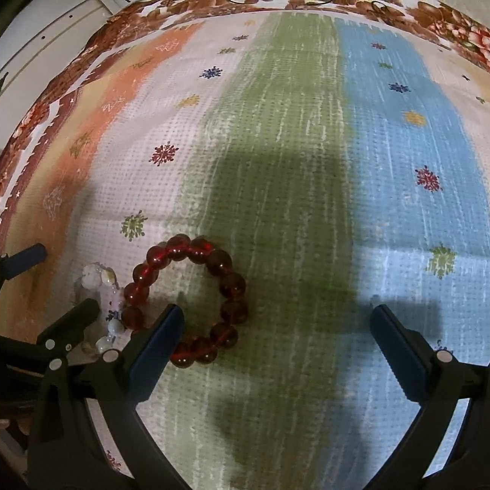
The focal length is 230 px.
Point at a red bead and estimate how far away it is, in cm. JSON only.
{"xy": [176, 249], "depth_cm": 11.6}
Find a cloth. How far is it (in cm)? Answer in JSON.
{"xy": [340, 147], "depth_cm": 14.1}
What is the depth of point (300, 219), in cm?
12.5
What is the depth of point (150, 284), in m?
0.115
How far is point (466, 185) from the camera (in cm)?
12.7
